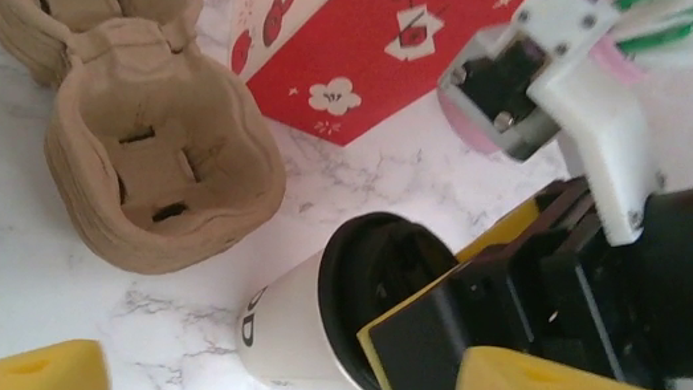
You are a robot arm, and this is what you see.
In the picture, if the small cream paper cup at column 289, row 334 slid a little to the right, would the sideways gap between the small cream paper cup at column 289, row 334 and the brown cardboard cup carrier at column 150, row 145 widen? yes
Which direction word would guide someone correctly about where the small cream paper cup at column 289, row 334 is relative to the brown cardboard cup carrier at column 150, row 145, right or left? right
